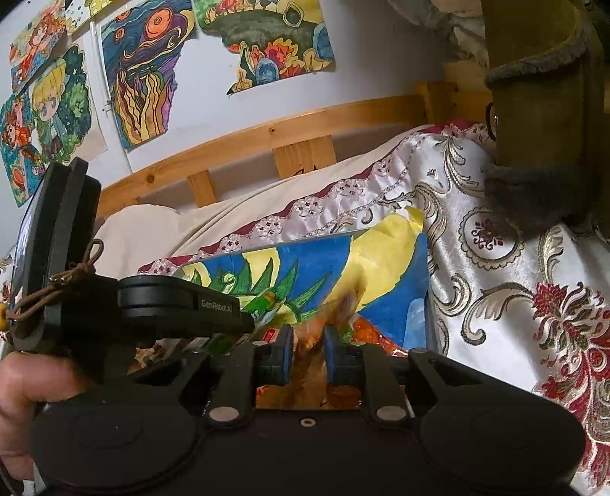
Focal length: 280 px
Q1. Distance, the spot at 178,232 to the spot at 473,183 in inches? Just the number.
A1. 19.1

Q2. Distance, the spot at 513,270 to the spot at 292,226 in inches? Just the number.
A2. 12.0

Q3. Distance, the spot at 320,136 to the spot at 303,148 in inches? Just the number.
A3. 1.6

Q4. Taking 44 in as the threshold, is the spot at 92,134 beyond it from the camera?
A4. no

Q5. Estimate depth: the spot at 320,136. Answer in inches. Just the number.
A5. 20.3

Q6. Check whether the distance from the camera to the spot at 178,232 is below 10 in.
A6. no

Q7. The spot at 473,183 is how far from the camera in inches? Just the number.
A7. 11.0

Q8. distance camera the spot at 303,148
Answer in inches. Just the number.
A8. 20.7

